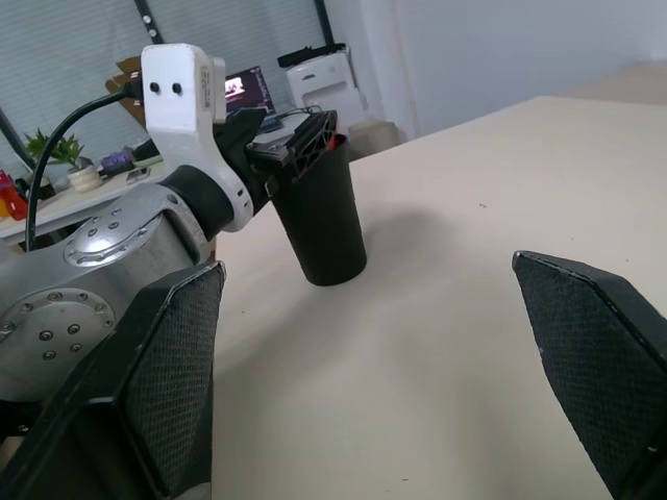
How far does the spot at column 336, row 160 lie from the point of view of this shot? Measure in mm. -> Approximately 305 mm
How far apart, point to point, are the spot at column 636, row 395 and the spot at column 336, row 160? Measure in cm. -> Approximately 26 cm
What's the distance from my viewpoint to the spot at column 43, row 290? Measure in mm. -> Approximately 189 mm
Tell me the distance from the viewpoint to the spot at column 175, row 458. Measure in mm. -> Approximately 68 mm
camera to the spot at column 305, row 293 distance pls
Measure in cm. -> Approximately 36 cm
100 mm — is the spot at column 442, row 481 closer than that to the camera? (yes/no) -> No
